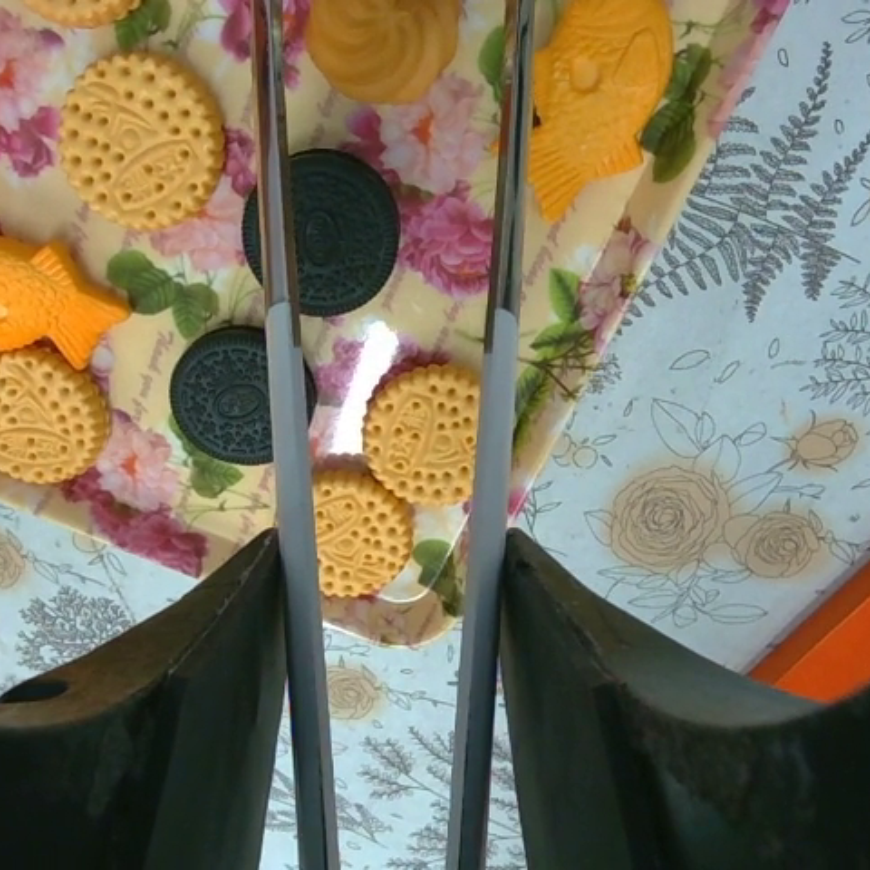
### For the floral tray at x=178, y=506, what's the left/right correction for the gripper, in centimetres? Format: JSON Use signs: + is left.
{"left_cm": 8}

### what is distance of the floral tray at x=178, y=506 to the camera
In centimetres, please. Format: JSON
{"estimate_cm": 28}

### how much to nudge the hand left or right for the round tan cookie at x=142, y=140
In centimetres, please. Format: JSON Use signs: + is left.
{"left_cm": 7}

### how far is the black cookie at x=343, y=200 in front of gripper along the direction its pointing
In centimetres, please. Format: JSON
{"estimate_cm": 11}

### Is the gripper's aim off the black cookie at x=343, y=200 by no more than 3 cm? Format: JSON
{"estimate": true}

